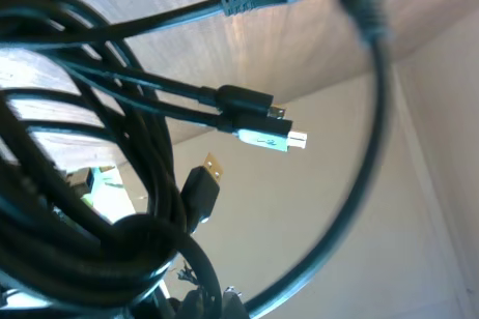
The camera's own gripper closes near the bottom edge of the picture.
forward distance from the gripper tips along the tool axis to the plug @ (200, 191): 5.1 cm.
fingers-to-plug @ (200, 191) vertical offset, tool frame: 1.1 cm up.
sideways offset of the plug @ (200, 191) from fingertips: 0.6 cm left.
